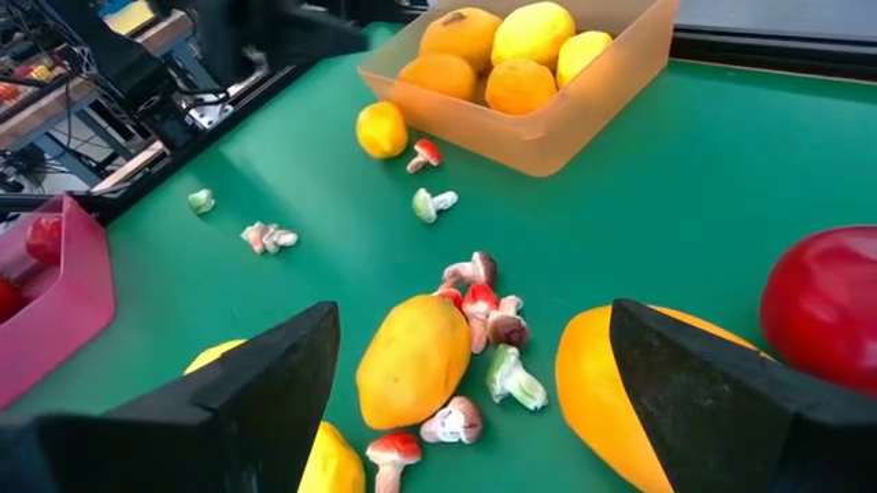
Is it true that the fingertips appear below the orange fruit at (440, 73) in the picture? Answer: Yes.
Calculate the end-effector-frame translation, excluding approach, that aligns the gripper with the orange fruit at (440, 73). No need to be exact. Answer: Left 1 cm, then up 6 cm.
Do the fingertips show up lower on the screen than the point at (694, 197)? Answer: Yes.
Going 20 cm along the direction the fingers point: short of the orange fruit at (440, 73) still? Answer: Yes.
